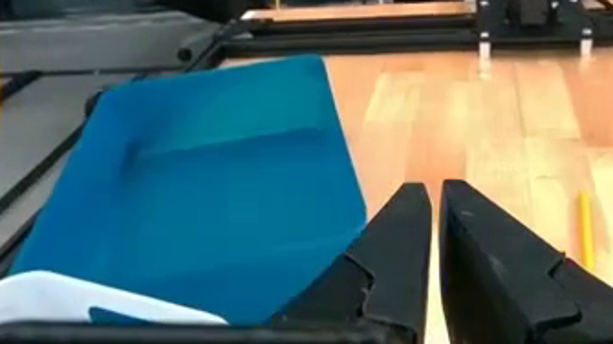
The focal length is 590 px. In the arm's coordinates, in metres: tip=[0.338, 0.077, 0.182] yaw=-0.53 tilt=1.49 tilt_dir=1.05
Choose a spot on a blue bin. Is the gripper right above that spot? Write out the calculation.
Blue bin: at (202, 215)
Going straight down, the gripper lands: below the image
Error right in the image ≈ -0.161 m
Error up in the image ≈ 0.272 m
Image right, in the arm's axes = (cos(yaw), sin(yaw)) = (cos(-0.53), sin(-0.53)) = (0.863, -0.506)
Image up, in the arm's axes = (-sin(yaw), cos(yaw)) = (0.506, 0.863)
Move = error right × image right + error up × image up = -0.161 × (0.863, -0.506) + 0.272 × (0.506, 0.863) = (-0.001, 0.316) m
Target = tip + move = (0.338, 0.077) + (-0.001, 0.316) = (0.337, 0.393) m
Length of the move = √((-0.001)² + 0.316²) = 0.316 m
Lined up (within 0.02 m)? 0.316 ≥ 0.02, so no
